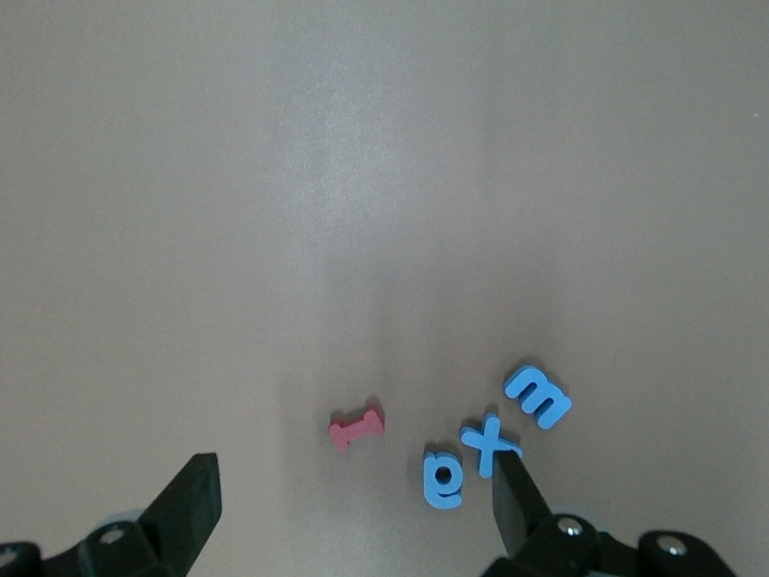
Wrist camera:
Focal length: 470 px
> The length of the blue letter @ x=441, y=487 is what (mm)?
36 mm
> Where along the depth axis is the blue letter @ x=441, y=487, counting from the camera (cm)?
28.1 cm
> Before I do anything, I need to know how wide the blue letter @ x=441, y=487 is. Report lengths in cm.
2.3 cm
